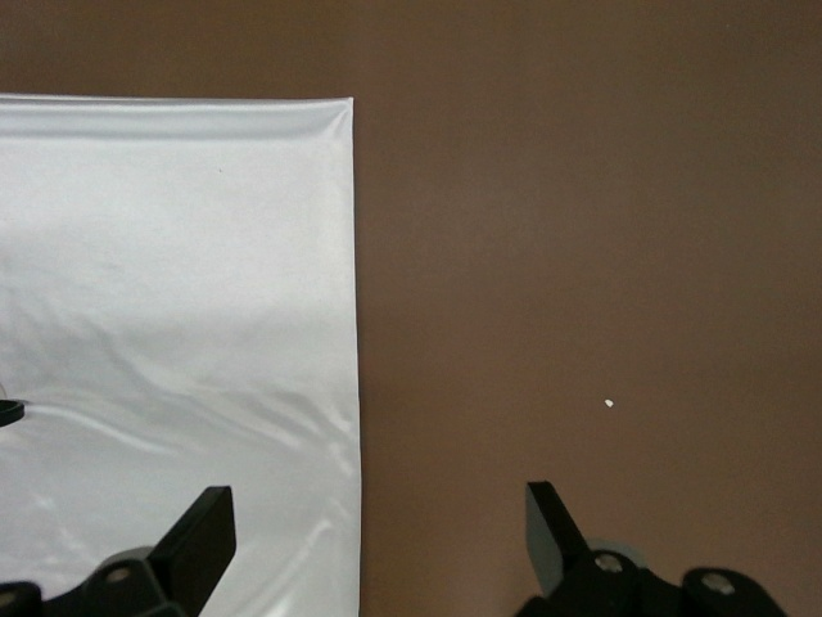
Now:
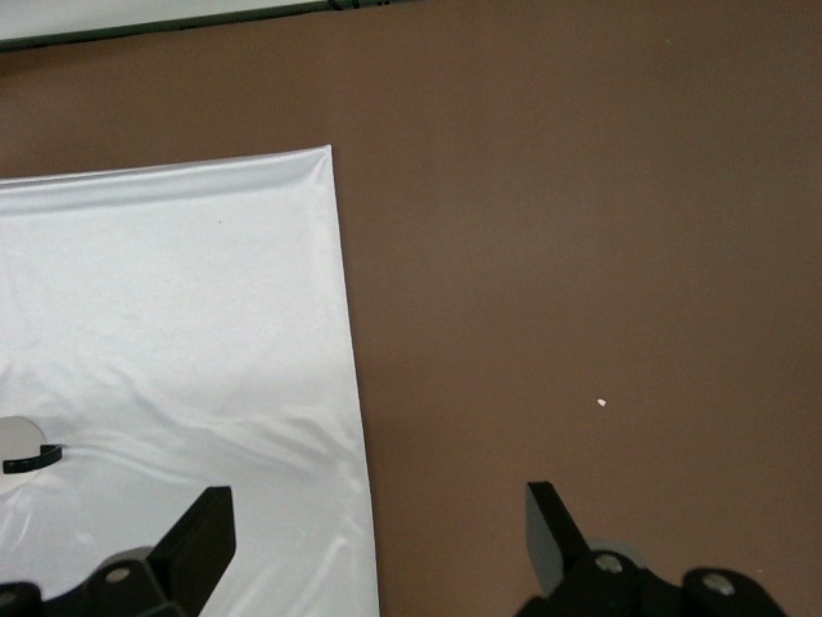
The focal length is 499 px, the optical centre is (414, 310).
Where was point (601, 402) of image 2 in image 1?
[608, 403]
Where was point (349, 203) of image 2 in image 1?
[367, 166]
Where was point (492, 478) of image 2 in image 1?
[489, 472]
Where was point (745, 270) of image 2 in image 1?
[770, 281]
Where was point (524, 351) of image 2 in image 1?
[537, 344]
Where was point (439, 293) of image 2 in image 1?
[455, 274]
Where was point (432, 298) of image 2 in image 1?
[446, 279]
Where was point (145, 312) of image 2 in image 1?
[129, 264]
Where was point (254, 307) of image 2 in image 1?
[252, 270]
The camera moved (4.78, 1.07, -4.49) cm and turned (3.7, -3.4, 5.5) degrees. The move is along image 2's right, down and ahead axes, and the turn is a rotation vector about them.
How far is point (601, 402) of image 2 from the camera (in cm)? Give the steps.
In image 1: (608, 403)
Lens distortion: small
Corrected for the turn = (608, 403) rotated by (-3.7, 3.4, -5.5) degrees = (656, 418)
Shift in x = 656 - 601 = 55 px
Pixels from centre = 656 - 414 = 242 px
Depth = (focal length × move right - pixels from centre × move ahead) / shift = (499 × 4.78 - 242 × (-4.49)) / 55 = (2385.22 - (-1086.58)) / 55 = 3471.8 / 55 = 63.1 cm
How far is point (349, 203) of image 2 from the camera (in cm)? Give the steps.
In image 1: (367, 166)
Lens distortion: small
Corrected for the turn = (367, 166) rotated by (-3.7, 3.4, -5.5) degrees = (385, 204)
Shift in x = 385 - 349 = 36 px
Pixels from centre = 385 - 414 = -29 px
Depth = (focal length × move right - pixels from centre × move ahead) / shift = (499 × 4.78 - (-29) × (-4.49)) / 36 = (2385.22 - 130.21) / 36 = 2255.01 / 36 = 62.6 cm
